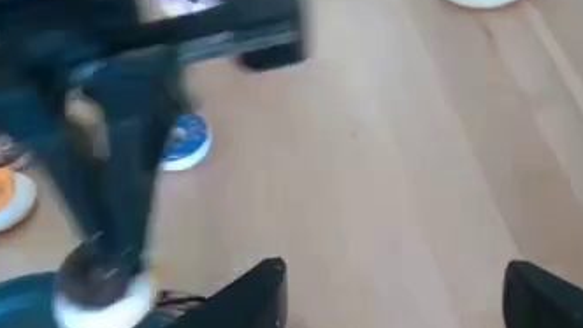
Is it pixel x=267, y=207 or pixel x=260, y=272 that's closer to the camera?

pixel x=260, y=272

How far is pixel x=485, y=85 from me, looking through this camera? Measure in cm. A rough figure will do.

41

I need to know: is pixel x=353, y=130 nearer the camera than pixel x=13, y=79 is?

no

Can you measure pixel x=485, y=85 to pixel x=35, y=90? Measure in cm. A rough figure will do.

31

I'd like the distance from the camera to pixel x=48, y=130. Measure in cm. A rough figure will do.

21

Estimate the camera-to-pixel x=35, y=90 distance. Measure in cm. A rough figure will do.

21

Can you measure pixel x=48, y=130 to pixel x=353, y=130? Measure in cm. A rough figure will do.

24

